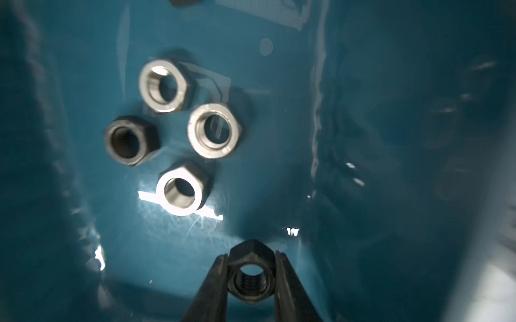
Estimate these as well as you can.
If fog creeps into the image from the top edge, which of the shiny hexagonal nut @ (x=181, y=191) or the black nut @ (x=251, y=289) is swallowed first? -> the shiny hexagonal nut
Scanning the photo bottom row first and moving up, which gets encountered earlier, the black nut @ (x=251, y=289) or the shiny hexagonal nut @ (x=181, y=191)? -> the black nut
